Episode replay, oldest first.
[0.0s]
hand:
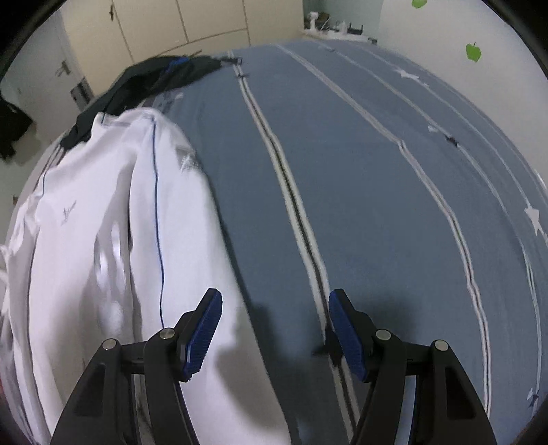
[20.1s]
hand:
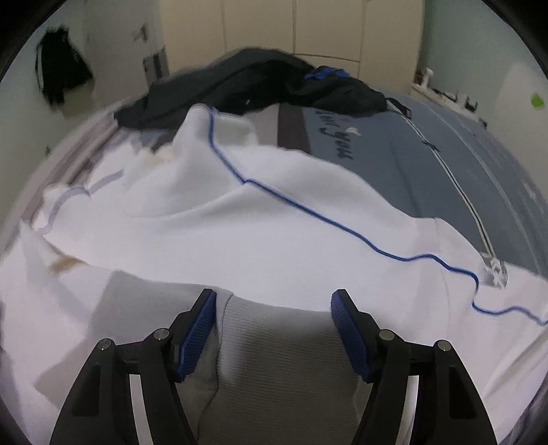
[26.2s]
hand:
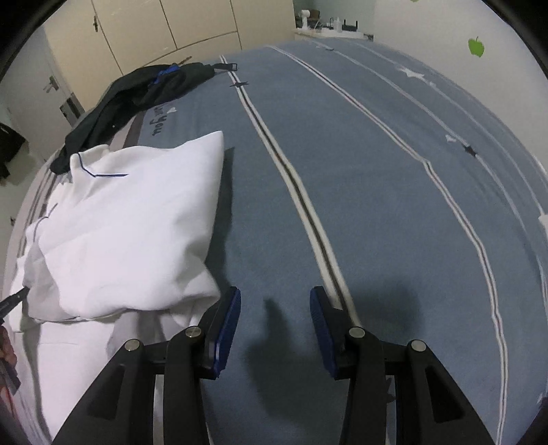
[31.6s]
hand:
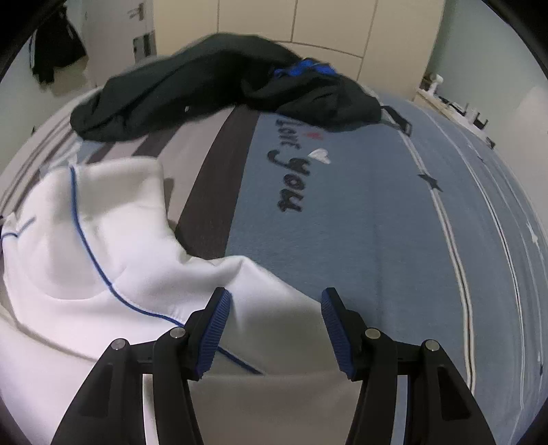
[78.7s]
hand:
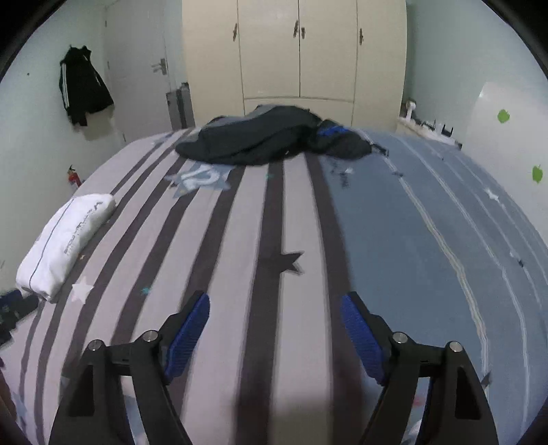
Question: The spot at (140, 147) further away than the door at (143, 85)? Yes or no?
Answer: no

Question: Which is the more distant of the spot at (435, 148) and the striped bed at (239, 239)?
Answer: spot at (435, 148)

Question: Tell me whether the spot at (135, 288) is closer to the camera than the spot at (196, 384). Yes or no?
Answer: no

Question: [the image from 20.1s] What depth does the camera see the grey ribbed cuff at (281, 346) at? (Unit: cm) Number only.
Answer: 10.4

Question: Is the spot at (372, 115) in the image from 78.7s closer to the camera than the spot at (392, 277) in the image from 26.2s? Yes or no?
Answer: no

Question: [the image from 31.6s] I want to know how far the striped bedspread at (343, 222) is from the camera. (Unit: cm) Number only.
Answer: 16.7

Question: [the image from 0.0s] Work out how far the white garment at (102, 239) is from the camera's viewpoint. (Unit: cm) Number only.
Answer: 17.9

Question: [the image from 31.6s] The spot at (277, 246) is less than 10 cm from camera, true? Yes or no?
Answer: no

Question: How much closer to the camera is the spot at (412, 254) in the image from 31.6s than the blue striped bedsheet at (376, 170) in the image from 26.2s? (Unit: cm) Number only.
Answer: 5.3

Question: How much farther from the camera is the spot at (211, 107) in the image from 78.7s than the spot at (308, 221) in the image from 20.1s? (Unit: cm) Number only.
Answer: 115.7

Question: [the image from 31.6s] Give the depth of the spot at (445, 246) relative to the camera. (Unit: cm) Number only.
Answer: 16.3

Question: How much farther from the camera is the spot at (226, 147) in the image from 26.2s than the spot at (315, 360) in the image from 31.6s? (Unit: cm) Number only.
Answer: 15.8

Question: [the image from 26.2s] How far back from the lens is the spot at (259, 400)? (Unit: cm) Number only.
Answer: 12.6

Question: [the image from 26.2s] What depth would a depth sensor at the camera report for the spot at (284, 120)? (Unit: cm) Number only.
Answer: 28.0

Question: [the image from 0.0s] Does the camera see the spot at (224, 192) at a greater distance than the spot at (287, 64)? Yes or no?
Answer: no

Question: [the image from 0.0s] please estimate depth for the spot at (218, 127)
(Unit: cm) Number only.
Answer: 29.1

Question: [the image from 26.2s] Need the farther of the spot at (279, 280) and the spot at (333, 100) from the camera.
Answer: spot at (333, 100)

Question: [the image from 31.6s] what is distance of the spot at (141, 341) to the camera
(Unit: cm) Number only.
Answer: 9.5

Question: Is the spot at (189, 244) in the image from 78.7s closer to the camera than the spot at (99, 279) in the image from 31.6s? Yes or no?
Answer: no

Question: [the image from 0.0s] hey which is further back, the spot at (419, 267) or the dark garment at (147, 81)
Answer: dark garment at (147, 81)

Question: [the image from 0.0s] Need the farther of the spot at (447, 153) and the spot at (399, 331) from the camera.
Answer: spot at (447, 153)

